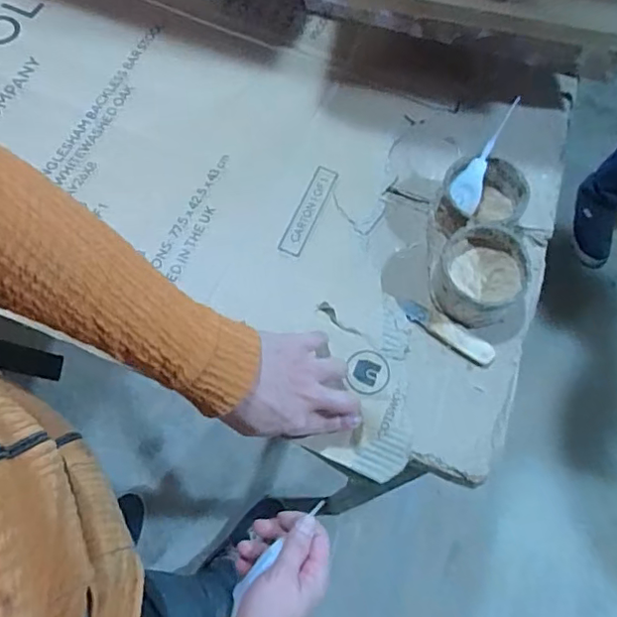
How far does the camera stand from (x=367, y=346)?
1.692ft

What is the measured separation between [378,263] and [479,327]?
0.375 ft

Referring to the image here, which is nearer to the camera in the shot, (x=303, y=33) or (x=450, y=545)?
(x=303, y=33)

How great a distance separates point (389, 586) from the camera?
1.247 m

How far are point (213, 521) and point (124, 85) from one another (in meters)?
0.921

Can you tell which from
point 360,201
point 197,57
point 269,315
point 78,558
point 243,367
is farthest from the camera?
point 197,57

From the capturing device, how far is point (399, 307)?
0.530 metres

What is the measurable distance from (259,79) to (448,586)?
1122 millimetres

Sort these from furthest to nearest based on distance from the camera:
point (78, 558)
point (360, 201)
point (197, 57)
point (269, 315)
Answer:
point (197, 57), point (360, 201), point (269, 315), point (78, 558)

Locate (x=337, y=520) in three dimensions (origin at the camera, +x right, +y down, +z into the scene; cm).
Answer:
(6.5, 46.9, 124.1)

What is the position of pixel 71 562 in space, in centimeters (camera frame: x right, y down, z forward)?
(-12.9, 13.8, 30.4)

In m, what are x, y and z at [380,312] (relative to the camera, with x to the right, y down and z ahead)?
(0.068, 0.004, 0.526)

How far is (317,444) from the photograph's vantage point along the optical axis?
489 mm

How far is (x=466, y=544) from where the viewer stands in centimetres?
127.4

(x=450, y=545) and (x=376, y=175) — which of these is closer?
(x=376, y=175)

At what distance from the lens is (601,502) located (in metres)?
1.278

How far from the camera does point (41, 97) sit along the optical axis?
0.595m

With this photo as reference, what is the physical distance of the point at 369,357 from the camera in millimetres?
512

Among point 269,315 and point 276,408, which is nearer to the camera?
point 276,408

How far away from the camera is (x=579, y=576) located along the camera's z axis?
1.202 metres

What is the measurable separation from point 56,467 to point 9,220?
0.460 feet

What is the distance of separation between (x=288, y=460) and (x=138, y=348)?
99.5 centimetres

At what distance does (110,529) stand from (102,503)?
0.062 feet
